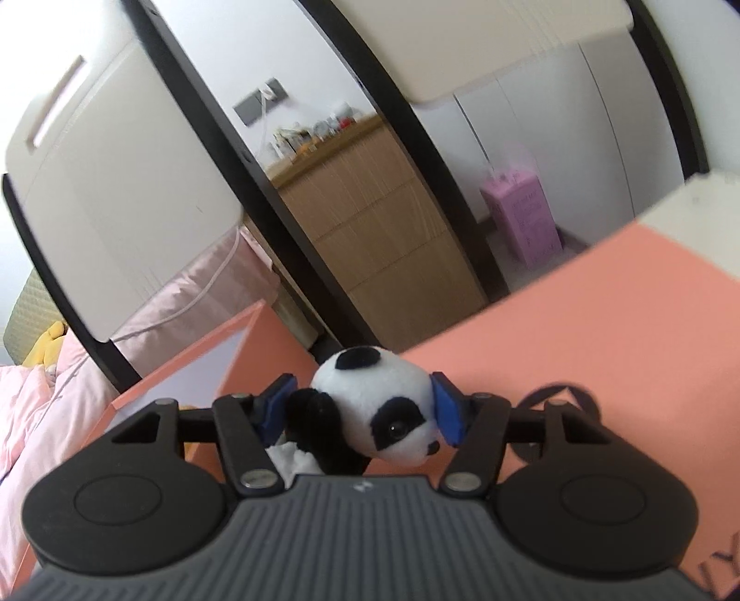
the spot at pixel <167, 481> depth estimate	5.0 centimeters.
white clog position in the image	Not in frame.
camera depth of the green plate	Not in frame.
